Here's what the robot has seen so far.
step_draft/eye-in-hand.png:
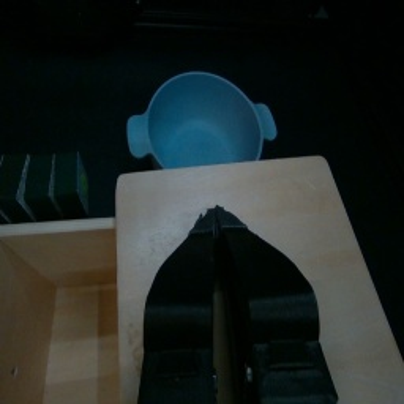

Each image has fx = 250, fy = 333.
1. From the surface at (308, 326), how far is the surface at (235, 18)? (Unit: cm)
About 41.6 centimeters.
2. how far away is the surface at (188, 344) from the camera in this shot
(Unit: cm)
About 7.1 centimeters.
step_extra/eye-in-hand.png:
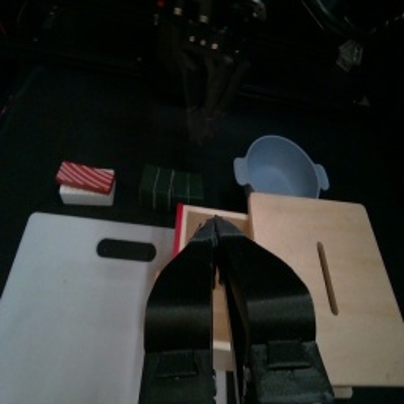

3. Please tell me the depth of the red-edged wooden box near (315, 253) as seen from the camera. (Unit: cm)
About 26.3 centimeters.
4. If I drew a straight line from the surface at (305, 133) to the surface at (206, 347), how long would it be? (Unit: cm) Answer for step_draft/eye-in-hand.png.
About 32.2 centimeters.
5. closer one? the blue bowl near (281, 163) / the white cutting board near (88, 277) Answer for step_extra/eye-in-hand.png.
The white cutting board.
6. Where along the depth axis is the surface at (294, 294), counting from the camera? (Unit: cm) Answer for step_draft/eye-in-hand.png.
About 7.5 centimeters.
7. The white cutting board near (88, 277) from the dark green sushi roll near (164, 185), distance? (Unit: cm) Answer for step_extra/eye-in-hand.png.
About 13.8 centimeters.
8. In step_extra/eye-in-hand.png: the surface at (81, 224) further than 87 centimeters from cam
No.
